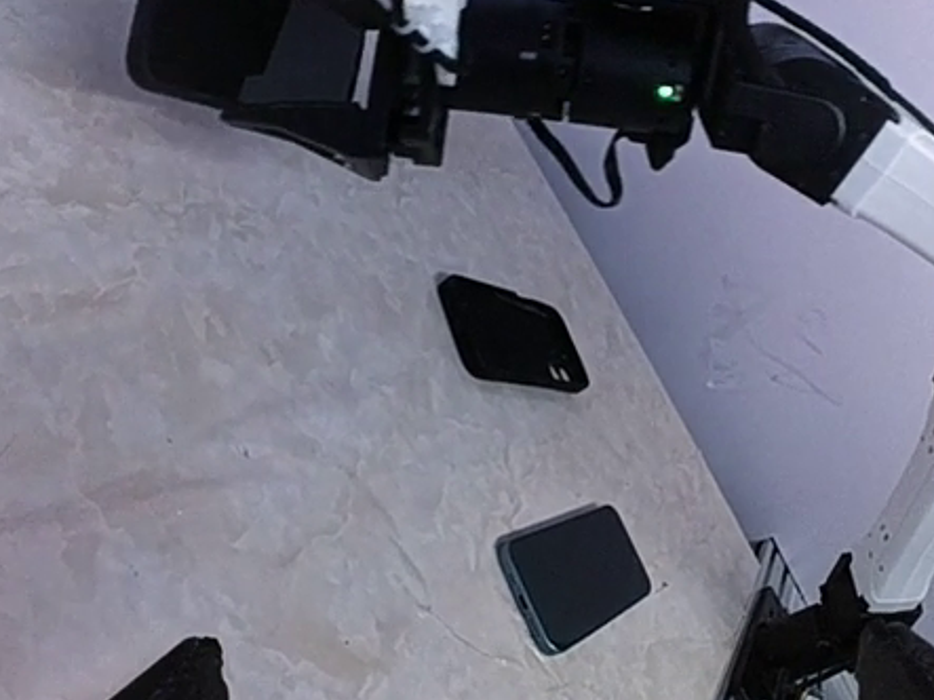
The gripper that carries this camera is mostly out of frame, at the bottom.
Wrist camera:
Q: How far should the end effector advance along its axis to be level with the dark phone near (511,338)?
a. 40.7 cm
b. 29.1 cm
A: a. 40.7 cm
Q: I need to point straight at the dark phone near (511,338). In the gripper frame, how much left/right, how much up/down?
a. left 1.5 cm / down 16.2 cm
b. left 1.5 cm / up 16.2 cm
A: a. left 1.5 cm / down 16.2 cm
